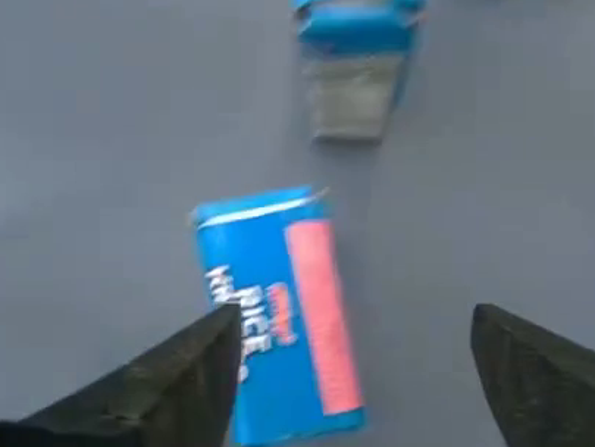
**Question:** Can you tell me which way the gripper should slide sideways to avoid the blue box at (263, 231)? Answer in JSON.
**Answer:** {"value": "right"}

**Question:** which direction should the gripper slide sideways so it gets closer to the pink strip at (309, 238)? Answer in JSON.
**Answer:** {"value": "left"}

